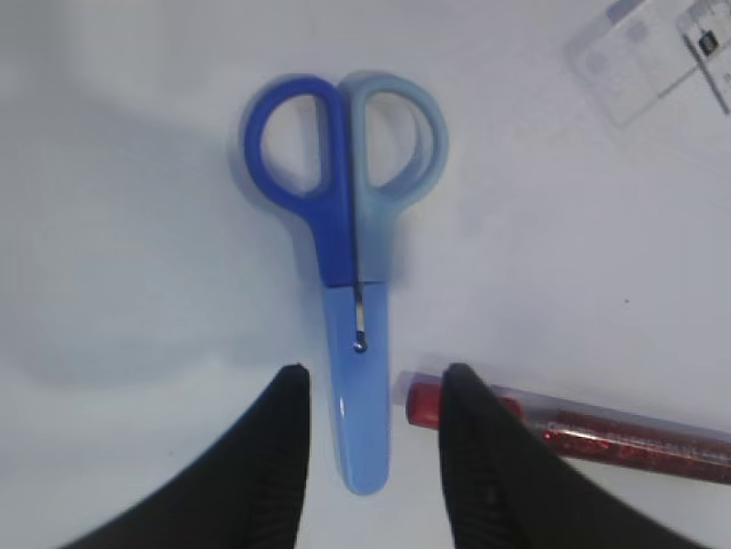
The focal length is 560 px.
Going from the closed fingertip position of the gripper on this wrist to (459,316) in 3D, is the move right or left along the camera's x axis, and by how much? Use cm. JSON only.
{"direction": "right", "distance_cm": 2.6}

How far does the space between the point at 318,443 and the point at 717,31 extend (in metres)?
0.166

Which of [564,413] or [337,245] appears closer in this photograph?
[337,245]

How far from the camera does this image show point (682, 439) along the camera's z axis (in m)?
0.185

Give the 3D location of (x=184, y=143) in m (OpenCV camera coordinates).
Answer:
(-0.047, -0.029, 0.146)

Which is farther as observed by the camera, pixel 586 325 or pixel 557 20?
pixel 586 325

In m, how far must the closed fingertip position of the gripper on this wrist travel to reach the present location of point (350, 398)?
0.046

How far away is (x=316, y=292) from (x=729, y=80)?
0.134 metres

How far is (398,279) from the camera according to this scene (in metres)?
0.164

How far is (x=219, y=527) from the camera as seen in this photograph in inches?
2.55

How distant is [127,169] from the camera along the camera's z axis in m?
0.145

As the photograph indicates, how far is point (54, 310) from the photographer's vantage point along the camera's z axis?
151 mm

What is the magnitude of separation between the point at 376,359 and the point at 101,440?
8.2cm

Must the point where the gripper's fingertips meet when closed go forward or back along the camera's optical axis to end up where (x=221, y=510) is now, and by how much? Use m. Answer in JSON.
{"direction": "back", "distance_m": 0.052}

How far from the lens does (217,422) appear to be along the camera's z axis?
0.166m

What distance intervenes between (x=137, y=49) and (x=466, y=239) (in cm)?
10.0

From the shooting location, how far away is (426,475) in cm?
18.1

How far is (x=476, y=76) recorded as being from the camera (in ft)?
0.503

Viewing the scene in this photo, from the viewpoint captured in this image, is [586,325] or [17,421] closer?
[17,421]

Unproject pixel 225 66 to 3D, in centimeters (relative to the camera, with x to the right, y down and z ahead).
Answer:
(-3.6, -4.8, 14.3)

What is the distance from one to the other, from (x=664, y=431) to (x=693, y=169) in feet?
0.275

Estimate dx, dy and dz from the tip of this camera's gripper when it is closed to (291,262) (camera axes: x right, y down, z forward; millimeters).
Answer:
(-23, -30, 37)

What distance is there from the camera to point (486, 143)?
6.23 inches

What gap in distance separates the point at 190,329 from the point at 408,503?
0.090m

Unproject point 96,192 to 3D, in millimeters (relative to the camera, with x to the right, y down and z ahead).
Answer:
(-69, -16, 146)
